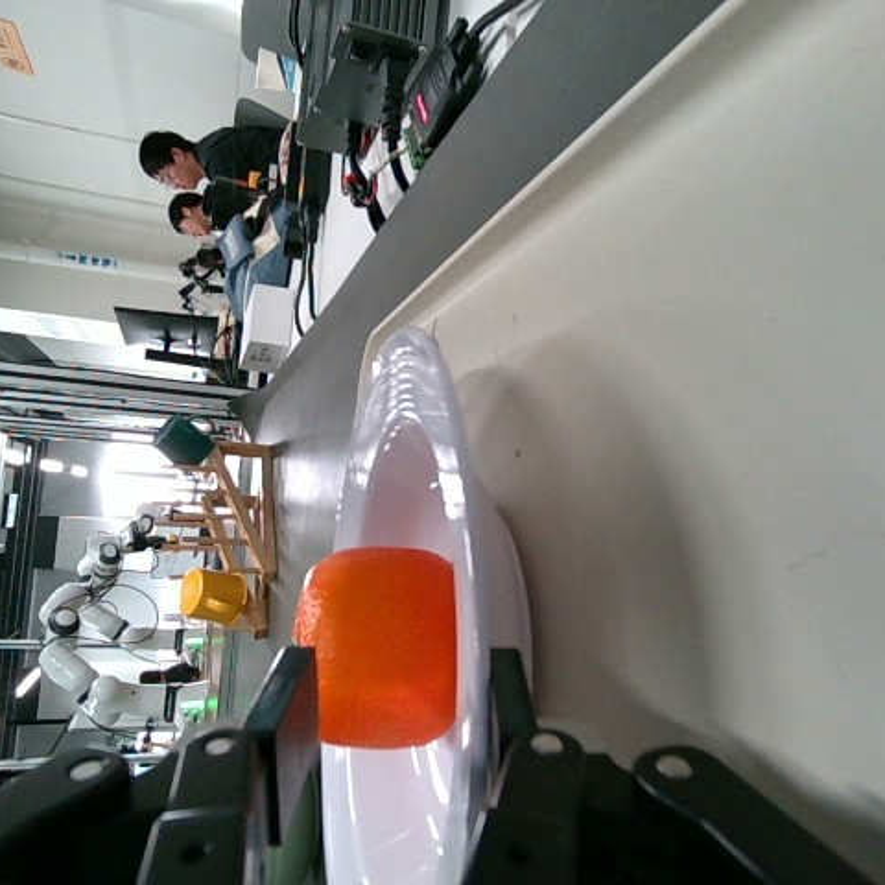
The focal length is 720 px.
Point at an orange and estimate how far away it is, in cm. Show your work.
Pixel: (380, 648)
Opposite edges: (375, 546), (375, 749)
Apparent size = 749 - 546 = 203 px
Actual size: about 5.9 cm
Depth = focal length * actual size / apparent size = 720 * 5.9 / 203 = 20.9 cm
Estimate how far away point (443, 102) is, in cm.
36.5
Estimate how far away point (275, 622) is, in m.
0.873
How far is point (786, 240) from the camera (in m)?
0.134
